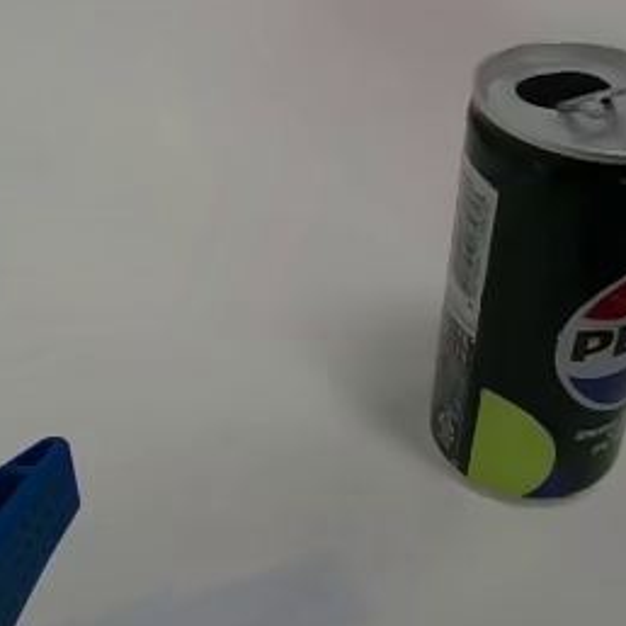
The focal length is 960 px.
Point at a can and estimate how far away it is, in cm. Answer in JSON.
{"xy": [576, 197], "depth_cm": 18.9}
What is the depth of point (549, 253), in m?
0.20
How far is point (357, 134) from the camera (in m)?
0.39
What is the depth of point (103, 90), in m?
0.40
